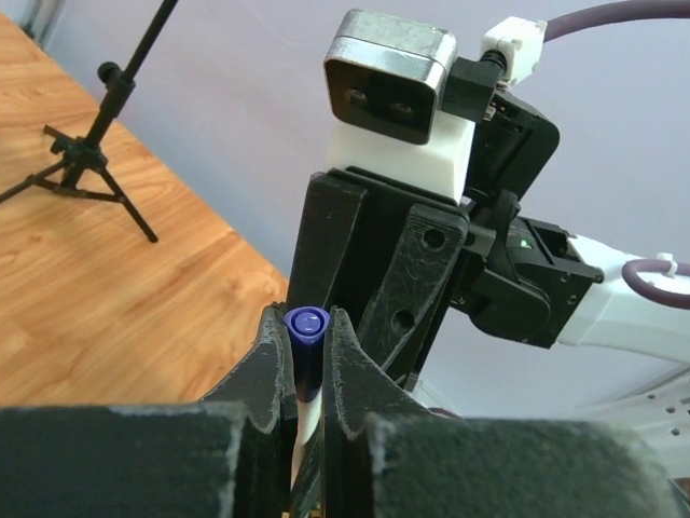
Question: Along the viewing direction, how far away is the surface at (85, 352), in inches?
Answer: 15.2 in

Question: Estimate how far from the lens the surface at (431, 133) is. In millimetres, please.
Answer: 180 mm

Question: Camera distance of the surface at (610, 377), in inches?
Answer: 27.3 in

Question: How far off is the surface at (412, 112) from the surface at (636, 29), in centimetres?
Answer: 50.8 cm

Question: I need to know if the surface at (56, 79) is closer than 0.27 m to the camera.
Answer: nope

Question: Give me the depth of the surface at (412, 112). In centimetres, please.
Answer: 16.7 cm

